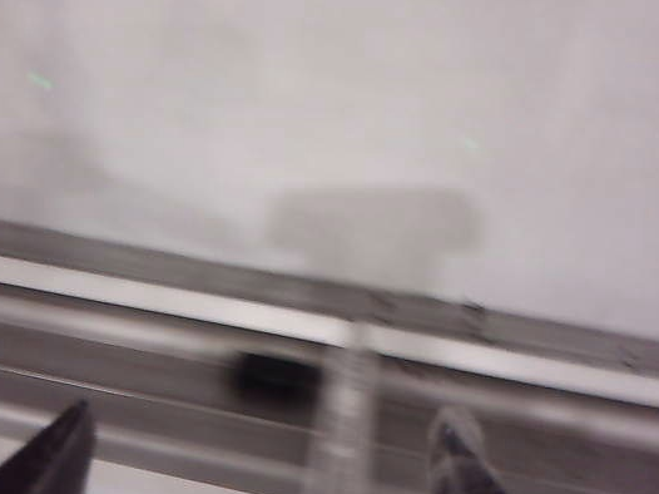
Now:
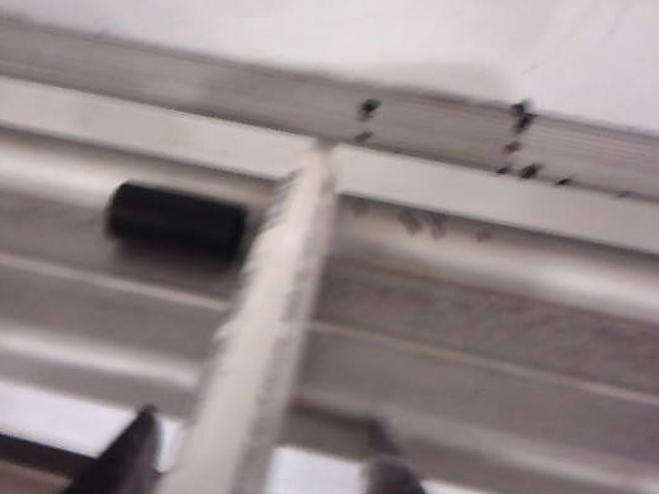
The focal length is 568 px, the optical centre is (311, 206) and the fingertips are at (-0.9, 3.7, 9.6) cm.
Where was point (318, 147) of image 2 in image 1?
[353, 323]
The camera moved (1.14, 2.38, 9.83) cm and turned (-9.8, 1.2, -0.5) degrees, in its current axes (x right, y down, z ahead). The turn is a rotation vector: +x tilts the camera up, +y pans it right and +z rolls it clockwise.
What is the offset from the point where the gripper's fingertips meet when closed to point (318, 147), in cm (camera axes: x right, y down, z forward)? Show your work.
Match in image 1: (353, 323)
Lens distortion: small
Corrected for the turn = (353, 323) rotated by (9.8, -1.2, 0.5) degrees = (340, 224)
Disparity in y = 224 - 147 = 77 px
Pixels from centre = 224 - 206 = 18 px
Depth = (focal length * move down - pixels from centre * move ahead) / disparity = (568 * 2.38 - 18 * 9.83) / 77 = (1351.84 - 176.94) / 77 = 1174.9 / 77 = 15.3 cm
Right of the camera = (x - centre x) * depth / focal length = (318 - 311) * 15.3 / 568 = 0.2 cm
Down from the camera = (y - centre y) * depth / focal length = (147 - 206) * 15.3 / 568 = -1.6 cm
From the fingertips = (right, down, depth) - fingertips = (0.2, -1.6, 15.3) - (-0.9, 3.7, 9.6) = (1.1, -5.3, 5.7) cm
Would the fingertips close on that exact spot? no
